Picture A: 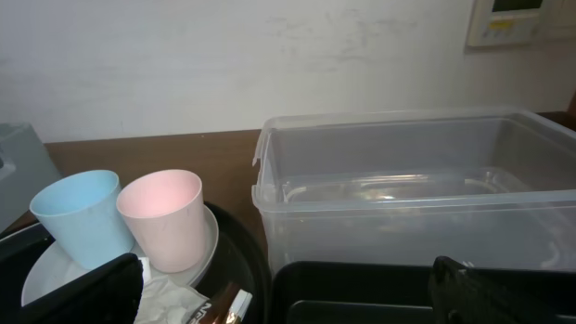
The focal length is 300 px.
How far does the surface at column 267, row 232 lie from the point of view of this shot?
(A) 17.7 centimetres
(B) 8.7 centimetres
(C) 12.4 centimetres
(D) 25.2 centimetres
(D)
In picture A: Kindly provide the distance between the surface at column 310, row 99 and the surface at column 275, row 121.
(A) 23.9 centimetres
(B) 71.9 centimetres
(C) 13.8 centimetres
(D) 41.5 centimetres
(A)
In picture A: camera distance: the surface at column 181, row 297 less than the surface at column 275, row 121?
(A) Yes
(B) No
(A)
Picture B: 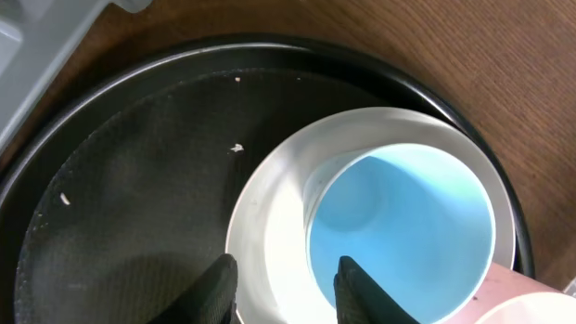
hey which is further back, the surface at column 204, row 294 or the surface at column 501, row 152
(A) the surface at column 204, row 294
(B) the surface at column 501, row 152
(B)
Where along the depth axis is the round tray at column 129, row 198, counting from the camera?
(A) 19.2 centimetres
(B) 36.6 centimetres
(A)
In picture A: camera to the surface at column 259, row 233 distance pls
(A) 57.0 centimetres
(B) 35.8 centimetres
(B)
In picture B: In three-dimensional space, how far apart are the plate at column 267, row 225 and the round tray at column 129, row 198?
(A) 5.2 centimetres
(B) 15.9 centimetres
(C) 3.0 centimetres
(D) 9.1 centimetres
(D)
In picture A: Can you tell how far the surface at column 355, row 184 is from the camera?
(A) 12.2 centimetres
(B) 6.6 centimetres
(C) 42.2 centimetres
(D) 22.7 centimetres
(C)
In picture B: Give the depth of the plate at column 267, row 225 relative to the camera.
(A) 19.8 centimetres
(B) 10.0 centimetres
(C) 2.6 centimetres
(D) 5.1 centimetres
(A)
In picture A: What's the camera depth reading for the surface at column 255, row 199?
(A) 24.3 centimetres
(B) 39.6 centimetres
(A)
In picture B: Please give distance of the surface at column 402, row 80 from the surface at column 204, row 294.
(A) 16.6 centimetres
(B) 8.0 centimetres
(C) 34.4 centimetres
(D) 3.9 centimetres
(A)
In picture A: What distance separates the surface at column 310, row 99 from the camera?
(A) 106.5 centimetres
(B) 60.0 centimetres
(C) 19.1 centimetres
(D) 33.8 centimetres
(B)
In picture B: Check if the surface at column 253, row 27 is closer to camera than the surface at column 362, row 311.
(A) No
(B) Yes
(A)
